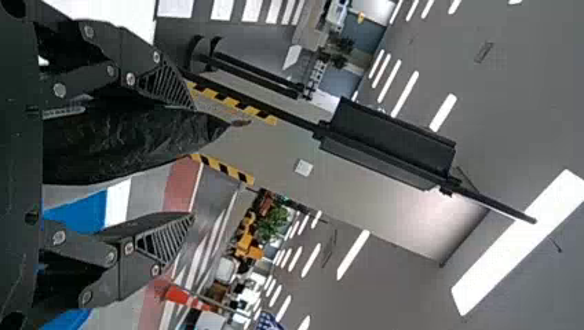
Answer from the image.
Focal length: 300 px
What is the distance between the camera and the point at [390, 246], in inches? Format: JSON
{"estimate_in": 151.6}

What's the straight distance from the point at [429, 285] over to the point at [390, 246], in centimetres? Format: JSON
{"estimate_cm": 111.4}

